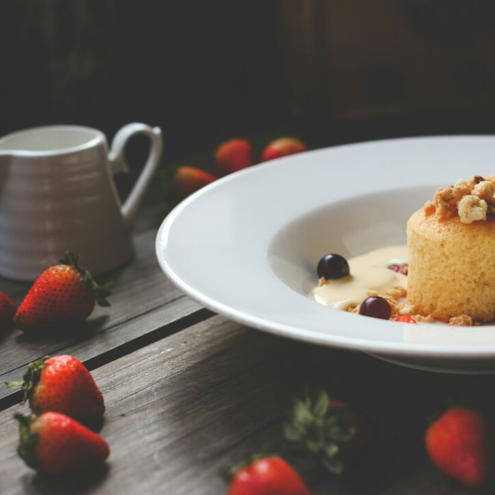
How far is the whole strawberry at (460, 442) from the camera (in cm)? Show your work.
Endpoints: (464, 407), (464, 484)
True size ≈ 3.0 cm
Apparent size = 484 - 407 = 77 px
Focal length ≈ 1610 px
Depth = focal length · true size / apparent size = 1610 · 3.0 / 77 = 62.7 cm
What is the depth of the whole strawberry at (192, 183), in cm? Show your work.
Endpoints: (174, 198), (212, 174)
True size ≈ 2.5 cm
Apparent size = √((212 - 174)² + (198 - 174)²) = 45 px
Depth = focal length · true size / apparent size = 1610 · 2.5 / 45 = 89.4 cm
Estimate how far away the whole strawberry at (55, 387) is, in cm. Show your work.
Endpoints: (7, 385), (98, 386)
True size ≈ 3.7 cm
Apparent size = √((98 - 7)² + (386 - 385)²) = 91 px
Depth = focal length · true size / apparent size = 1610 · 3.7 / 91 = 65.5 cm
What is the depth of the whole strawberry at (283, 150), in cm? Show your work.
Endpoints: (261, 157), (305, 145)
True size ≈ 2.7 cm
Apparent size = √((305 - 261)² + (157 - 145)²) = 46 px
Depth = focal length · true size / apparent size = 1610 · 2.7 / 46 = 94.5 cm
